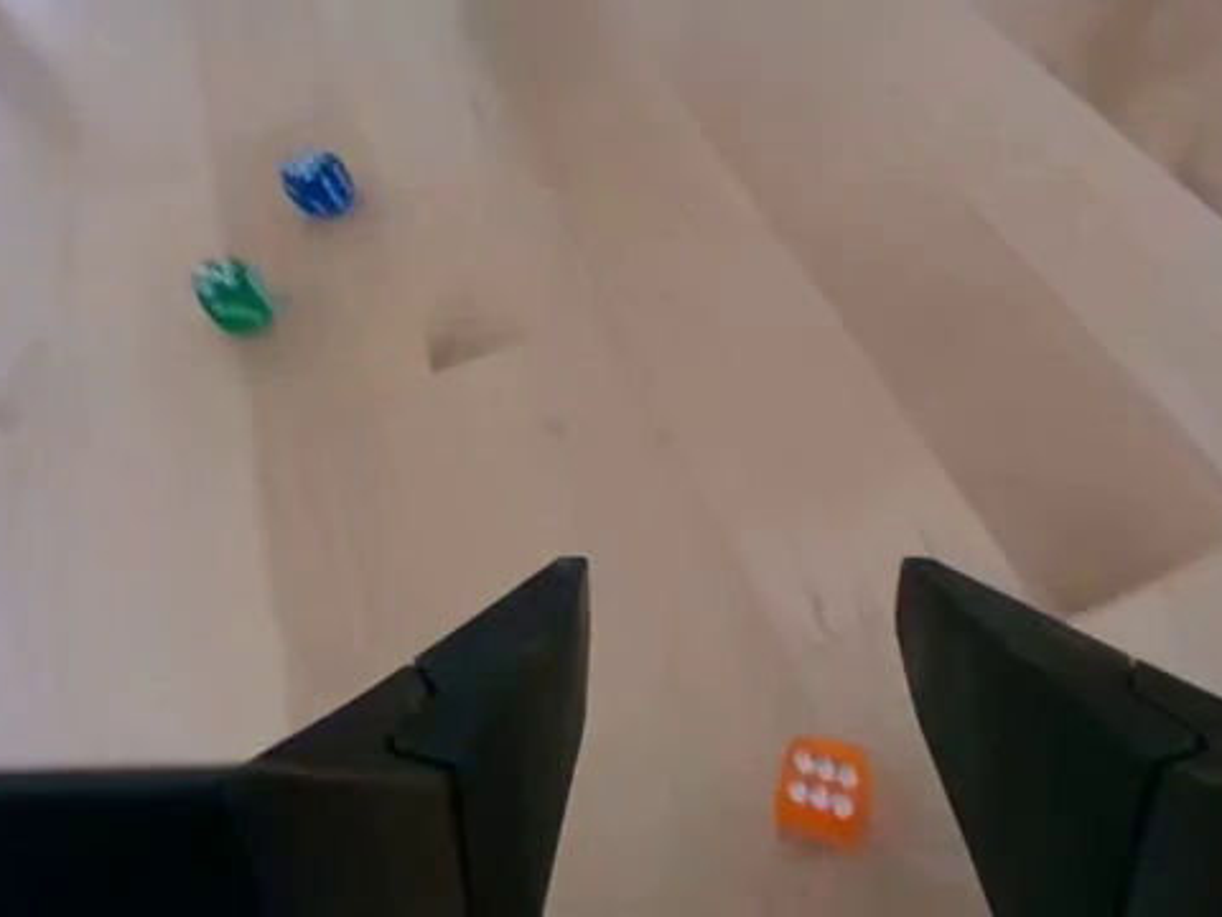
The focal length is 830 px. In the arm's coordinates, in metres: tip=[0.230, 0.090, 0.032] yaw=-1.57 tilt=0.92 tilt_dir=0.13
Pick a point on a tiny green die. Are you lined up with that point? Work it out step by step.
Tiny green die: pixel (232, 296)
Going straight down, the gripper lands at: (779, 696)
Gap right in the picture ≈ -0.135 m
Gap up in the picture ≈ 0.104 m
Picture right, in the arm's axes = (cos(yaw), sin(yaw)) = (cos(-1.57), sin(-1.57)) = (0.001, -1.000)
Picture up, in the arm's axes = (-sin(yaw), cos(yaw)) = (1.000, 0.001)
Move = gap right · picture right + gap up · picture up = -0.135 · (0.001, -1.000) + 0.104 · (1.000, 0.001) = (0.104, 0.135) m
New position = tip + move = (0.230, 0.090) + (0.104, 0.135) = (0.334, 0.225) m
Length of the move = √(0.104² + 0.135²) = 0.170 m
Lined up (within 0.02 m)? 0.170 ≥ 0.02, so no
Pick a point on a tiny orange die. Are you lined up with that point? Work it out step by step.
Tiny orange die: pixel (823, 788)
Going straight down, the gripper lands at: (779, 696)
Gap right in the picture ≈ 0.007 m
Gap up in the picture ≈ -0.017 m
Picture right, in the arm's axes = (cos(yaw), sin(yaw)) = (cos(-1.57), sin(-1.57)) = (0.001, -1.000)
Picture up, in the arm's axes = (-sin(yaw), cos(yaw)) = (1.000, 0.001)
Move = gap right · picture right + gap up · picture up = 0.007 · (0.001, -1.000) + (-0.017) · (1.000, 0.001) = (-0.017, -0.007) m
New position = tip + move = (0.230, 0.090) + (-0.017, -0.007) = (0.213, 0.083) m
Length of the move = √((-0.017)² + (-0.007)²) = 0.018 m
Lined up (within 0.02 m)? 0.018 < 0.02, so yes
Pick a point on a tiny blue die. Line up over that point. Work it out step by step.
Tiny blue die: pixel (319, 187)
Going straight down, the gripper lands at: (779, 696)
Gap right in the picture ≈ -0.121 m
Gap up in the picture ≈ 0.144 m
Picture right, in the arm's axes = (cos(yaw), sin(yaw)) = (cos(-1.57), sin(-1.57)) = (0.001, -1.000)
Picture up, in the arm's axes = (-sin(yaw), cos(yaw)) = (1.000, 0.001)
Move = gap right · picture right + gap up · picture up = -0.121 · (0.001, -1.000) + 0.144 · (1.000, 0.001) = (0.144, 0.121) m
New position = tip + move = (0.230, 0.090) + (0.144, 0.121) = (0.374, 0.211) m
Length of the move = √(0.144² + 0.121²) = 0.188 m
Lined up before the move (within 0.02 m)? 0.188 ≥ 0.02, so no
